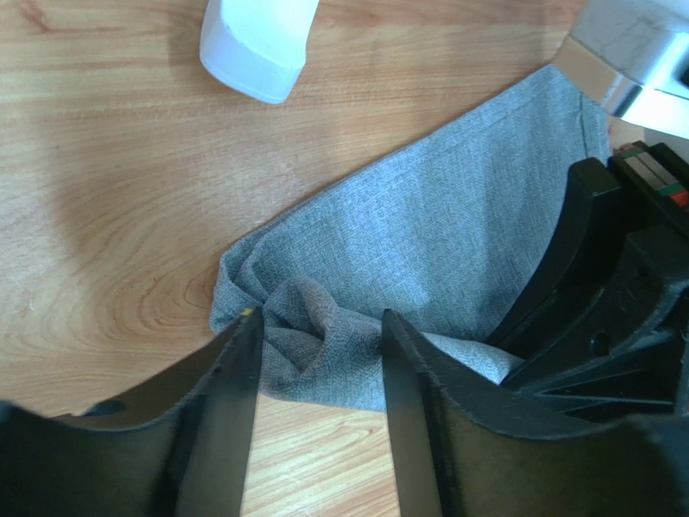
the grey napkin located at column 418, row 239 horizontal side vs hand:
right
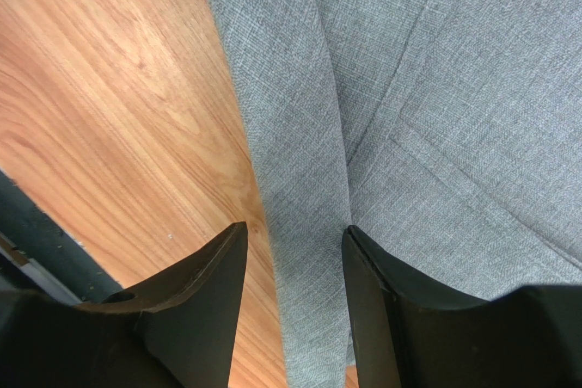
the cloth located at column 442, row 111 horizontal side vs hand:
right
